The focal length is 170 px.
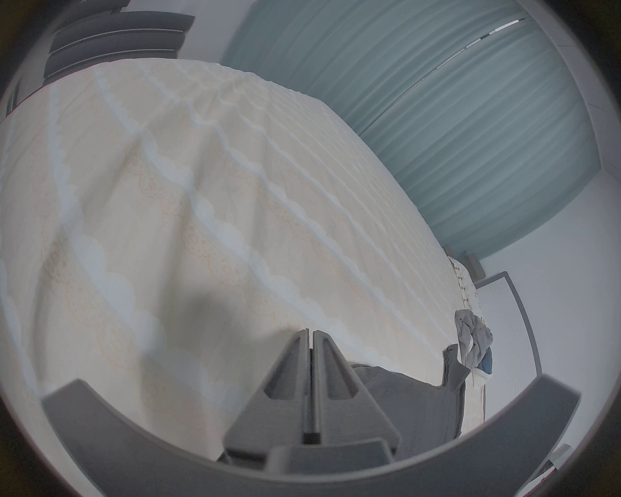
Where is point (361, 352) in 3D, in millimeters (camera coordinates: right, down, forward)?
(49, 97, 138)

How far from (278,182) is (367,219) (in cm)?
17.4

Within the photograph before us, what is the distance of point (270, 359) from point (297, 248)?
0.295 feet

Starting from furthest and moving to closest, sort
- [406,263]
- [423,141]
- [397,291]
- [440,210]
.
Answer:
1. [440,210]
2. [423,141]
3. [406,263]
4. [397,291]

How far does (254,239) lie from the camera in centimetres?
12.1

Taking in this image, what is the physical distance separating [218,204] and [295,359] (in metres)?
0.113

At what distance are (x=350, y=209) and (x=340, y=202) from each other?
23mm

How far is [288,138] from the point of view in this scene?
241 millimetres

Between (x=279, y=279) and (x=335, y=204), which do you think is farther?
(x=335, y=204)

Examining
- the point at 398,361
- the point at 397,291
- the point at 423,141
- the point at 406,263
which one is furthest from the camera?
the point at 423,141

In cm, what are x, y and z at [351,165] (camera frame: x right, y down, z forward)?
(10.3, -20.7, 38.3)

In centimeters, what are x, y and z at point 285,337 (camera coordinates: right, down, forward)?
(-1.7, 5.9, 10.3)

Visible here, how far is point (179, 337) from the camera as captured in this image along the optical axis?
66mm

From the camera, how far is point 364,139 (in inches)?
43.21

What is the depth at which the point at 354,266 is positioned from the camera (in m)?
0.190

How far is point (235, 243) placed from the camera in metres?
0.110

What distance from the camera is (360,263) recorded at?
201 mm

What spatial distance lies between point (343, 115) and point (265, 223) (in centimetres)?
137.9

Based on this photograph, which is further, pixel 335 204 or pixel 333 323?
pixel 335 204

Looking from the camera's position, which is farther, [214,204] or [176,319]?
[214,204]

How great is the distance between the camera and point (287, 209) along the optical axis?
161 mm

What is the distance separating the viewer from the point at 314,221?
0.179 metres

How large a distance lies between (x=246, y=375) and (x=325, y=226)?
15.7cm
